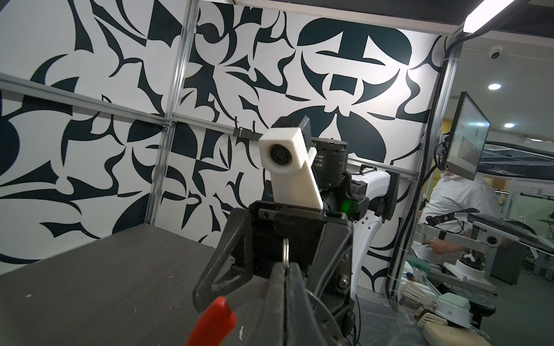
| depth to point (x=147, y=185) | 83 centimetres |
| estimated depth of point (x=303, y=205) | 19 centimetres |
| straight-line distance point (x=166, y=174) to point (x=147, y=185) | 8 centimetres |
